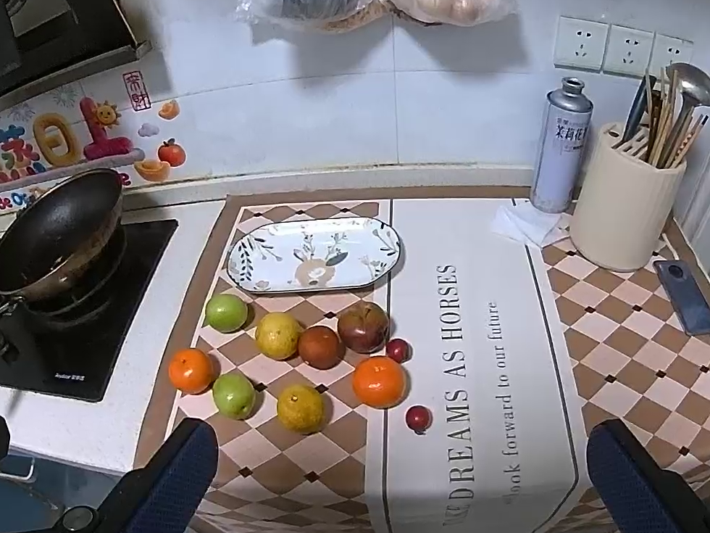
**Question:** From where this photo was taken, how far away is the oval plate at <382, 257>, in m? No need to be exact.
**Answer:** 0.69 m

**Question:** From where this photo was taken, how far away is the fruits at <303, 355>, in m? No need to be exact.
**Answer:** 0.55 m

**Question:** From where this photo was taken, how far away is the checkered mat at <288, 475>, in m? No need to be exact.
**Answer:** 0.48 m

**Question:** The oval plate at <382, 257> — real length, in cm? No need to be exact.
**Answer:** 28 cm

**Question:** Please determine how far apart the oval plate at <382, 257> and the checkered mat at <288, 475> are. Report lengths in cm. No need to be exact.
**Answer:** 36 cm

